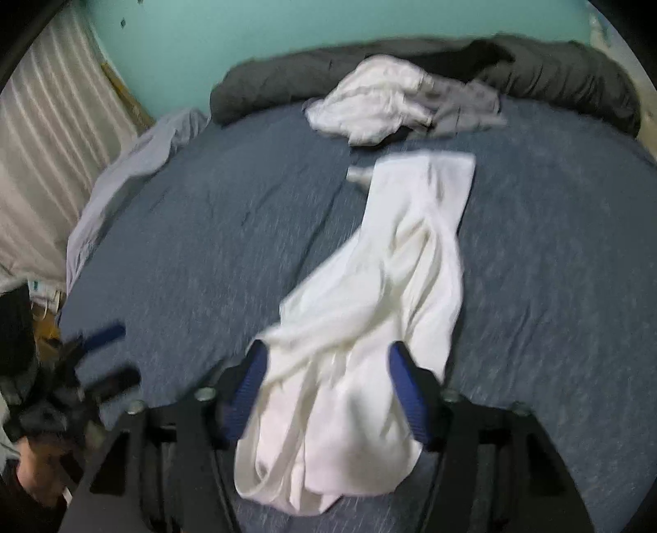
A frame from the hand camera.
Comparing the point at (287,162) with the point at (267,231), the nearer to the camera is the point at (267,231).
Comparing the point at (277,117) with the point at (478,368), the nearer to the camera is the point at (478,368).
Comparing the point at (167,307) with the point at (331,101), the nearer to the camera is the point at (167,307).
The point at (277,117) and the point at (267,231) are 61 centimetres apart.
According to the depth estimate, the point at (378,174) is 32 centimetres from the camera.
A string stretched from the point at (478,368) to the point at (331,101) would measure 69 centimetres.
